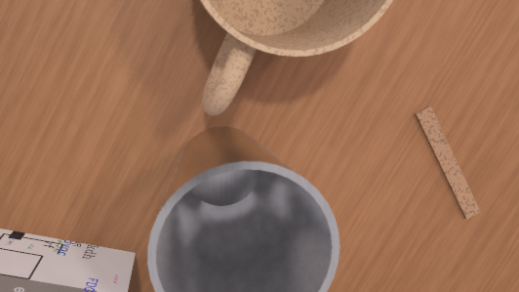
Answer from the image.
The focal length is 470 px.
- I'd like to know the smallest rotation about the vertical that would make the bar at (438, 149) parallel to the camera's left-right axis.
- 61 degrees
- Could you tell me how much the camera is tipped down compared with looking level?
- 72 degrees
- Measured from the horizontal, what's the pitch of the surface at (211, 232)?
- 84 degrees
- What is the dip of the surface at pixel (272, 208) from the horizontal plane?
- 84 degrees
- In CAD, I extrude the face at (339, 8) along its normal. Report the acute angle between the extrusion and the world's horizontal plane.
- 3 degrees
